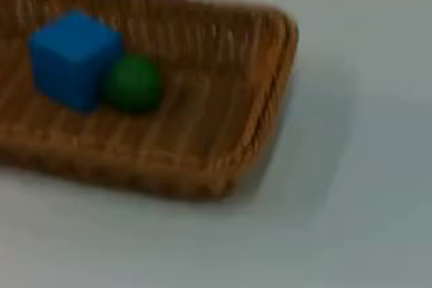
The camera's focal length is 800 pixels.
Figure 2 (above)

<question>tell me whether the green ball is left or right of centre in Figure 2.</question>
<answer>left</answer>
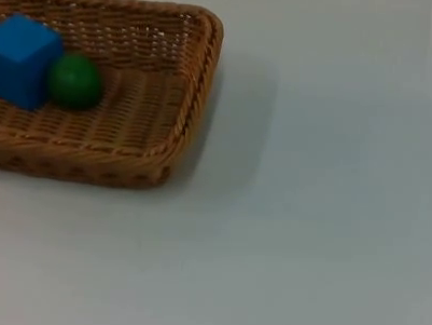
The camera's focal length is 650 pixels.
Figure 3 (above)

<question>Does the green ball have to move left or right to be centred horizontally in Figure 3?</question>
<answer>right</answer>
